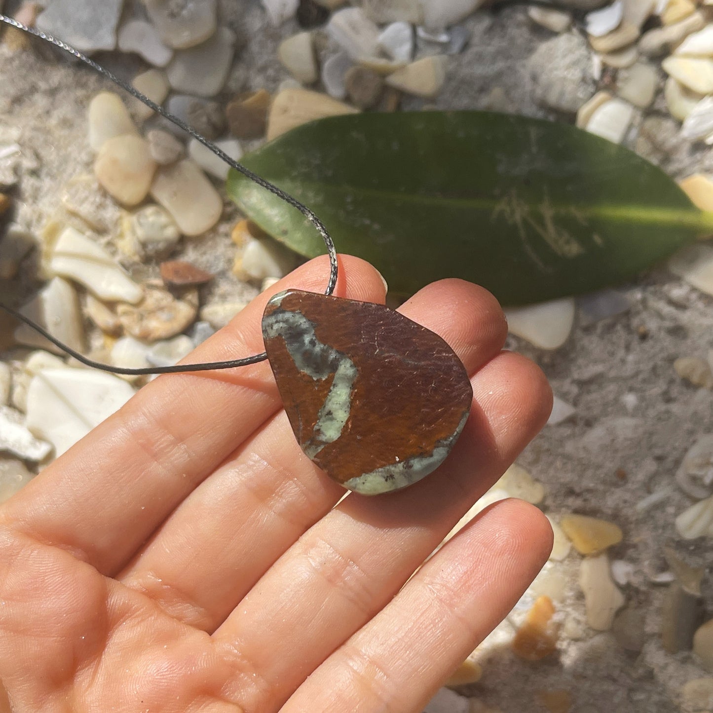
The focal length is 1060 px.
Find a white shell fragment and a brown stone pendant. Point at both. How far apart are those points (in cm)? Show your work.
White shell fragment: at (73, 403), depth: about 25.2 cm
Brown stone pendant: at (365, 389), depth: about 20.4 cm
Offset across the image: about 6.9 cm
Depth offset = 25.2 - 20.4 = 4.8 cm
Straight-line distance = sqrt(offset across the image^2 + depth offset^2) = sqrt(6.9^2 + 4.8^2) = 8.4 cm
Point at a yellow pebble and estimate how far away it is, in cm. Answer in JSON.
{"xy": [537, 631], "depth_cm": 23.6}
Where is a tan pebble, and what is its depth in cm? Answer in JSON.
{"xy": [301, 110], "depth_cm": 25.0}
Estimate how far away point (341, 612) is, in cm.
20.8
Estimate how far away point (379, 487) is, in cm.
20.4
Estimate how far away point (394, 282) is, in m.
0.241
